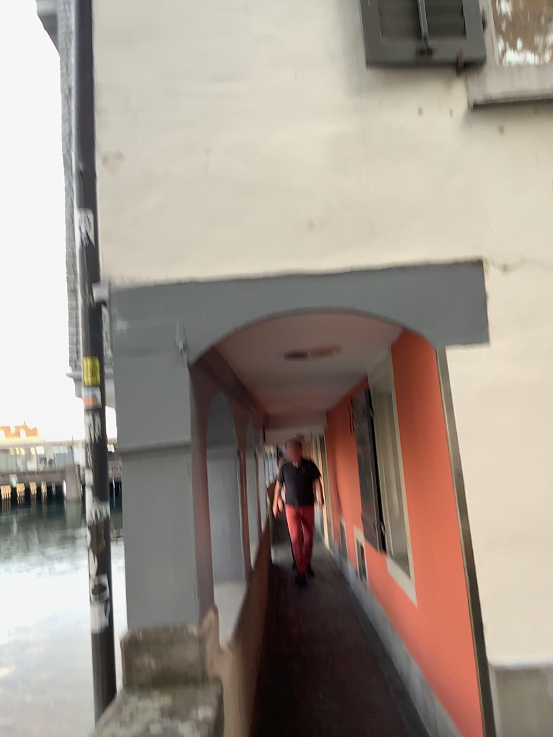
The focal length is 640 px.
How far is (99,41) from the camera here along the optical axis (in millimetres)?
2958

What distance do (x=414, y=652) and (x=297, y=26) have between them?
3295mm

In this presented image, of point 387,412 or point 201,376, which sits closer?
point 201,376

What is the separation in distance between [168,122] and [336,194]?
83 cm

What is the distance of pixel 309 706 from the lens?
3.96 m

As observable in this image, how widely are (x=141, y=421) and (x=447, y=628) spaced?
1734mm

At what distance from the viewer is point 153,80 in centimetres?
292

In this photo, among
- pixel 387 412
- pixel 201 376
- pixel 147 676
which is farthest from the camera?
pixel 387 412

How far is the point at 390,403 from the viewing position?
468cm

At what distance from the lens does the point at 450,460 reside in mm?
2808

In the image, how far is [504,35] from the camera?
3.20 metres

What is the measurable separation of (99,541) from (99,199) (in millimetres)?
1506

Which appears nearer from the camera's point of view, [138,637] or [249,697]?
[138,637]

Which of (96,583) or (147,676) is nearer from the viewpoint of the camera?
(147,676)

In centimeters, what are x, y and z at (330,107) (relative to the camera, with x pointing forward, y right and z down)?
(287, 24, -117)

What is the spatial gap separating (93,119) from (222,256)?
0.88 metres

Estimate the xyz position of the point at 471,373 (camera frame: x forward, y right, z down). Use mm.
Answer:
(2720, 828, 22)

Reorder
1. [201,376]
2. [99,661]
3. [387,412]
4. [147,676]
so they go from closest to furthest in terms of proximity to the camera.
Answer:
[147,676]
[99,661]
[201,376]
[387,412]

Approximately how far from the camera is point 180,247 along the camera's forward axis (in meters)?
2.83

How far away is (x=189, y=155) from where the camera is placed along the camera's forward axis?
288 centimetres

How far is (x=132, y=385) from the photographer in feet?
9.06

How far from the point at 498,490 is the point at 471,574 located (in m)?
0.36

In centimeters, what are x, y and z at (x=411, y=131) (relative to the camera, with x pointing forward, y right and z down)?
(285, 60, -106)
